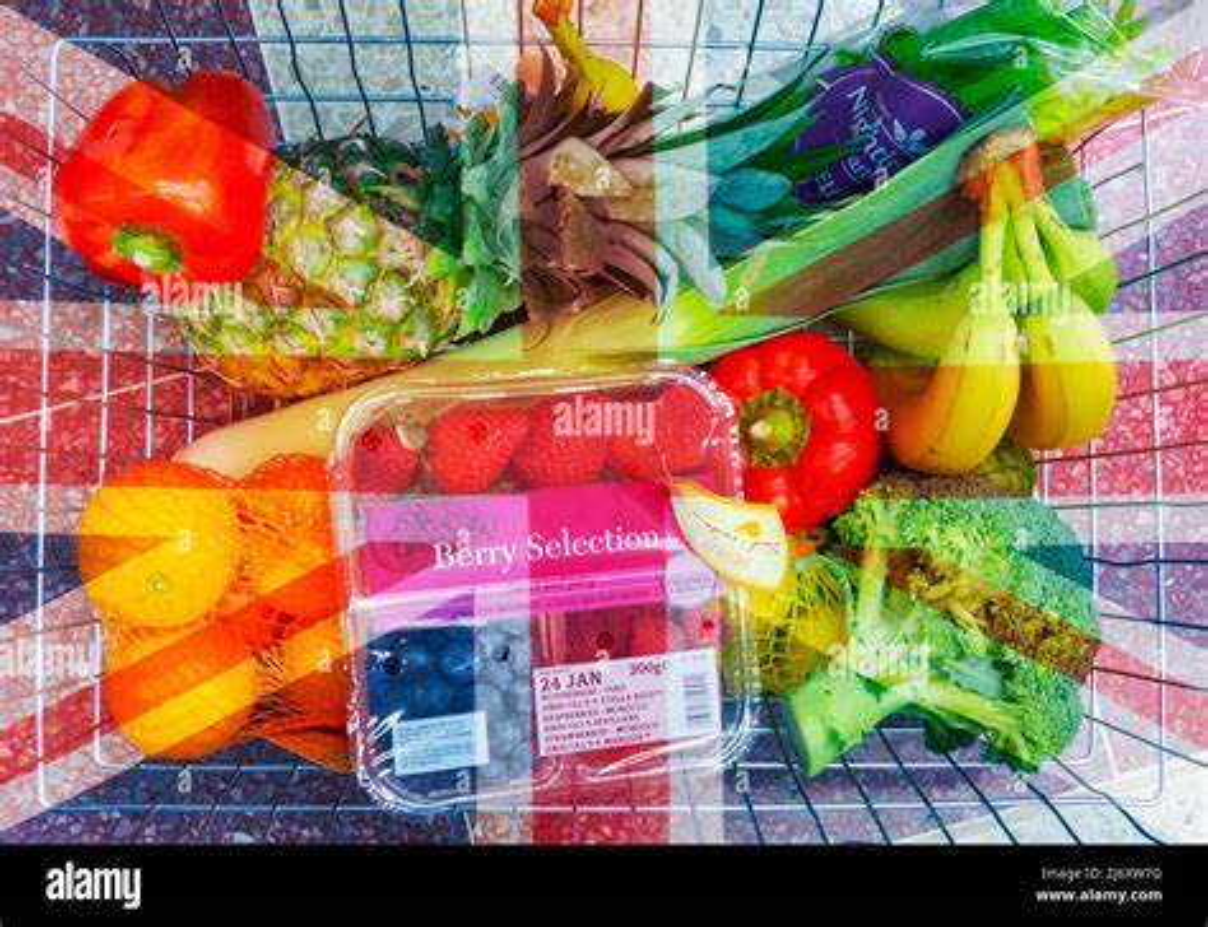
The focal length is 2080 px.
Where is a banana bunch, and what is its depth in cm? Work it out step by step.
Location: (997, 329)
Opposite edges: (949, 472), (1033, 138)
Span in pixels = sqrt((1033 - 949)^2 + (472 - 138)^2) = 344 px
Real span ≈ 15.2 cm
Distance = focal length * real span / span in pixels = 2080 * 15.2 / 344 = 91.9 cm
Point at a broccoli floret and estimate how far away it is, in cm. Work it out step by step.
Location: (954, 625)
Opposite edges: (814, 772), (1056, 515)
Span in pixels = sqrt((1056 - 814)^2 + (772 - 515)^2) = 353 px
Real span ≈ 15.9 cm
Distance = focal length * real span / span in pixels = 2080 * 15.9 / 353 = 93.7 cm
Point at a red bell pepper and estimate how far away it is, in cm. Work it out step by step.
Location: (169, 182)
Opposite edges: (80, 253), (266, 108)
Span in pixels = sqrt((266 - 80)^2 + (253 - 108)^2) = 236 px
Real span ≈ 10.3 cm
Distance = focal length * real span / span in pixels = 2080 * 10.3 / 236 = 90.8 cm
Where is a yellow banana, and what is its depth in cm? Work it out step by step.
Location: (954, 396)
Opposite edges: (903, 464), (1013, 319)
Span in pixels = sqrt((1013 - 903)^2 + (464 - 319)^2) = 182 px
Real span ≈ 8.1 cm
Distance = focal length * real span / span in pixels = 2080 * 8.1 / 182 = 92.6 cm
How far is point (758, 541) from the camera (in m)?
0.906
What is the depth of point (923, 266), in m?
0.945
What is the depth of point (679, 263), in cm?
92.0
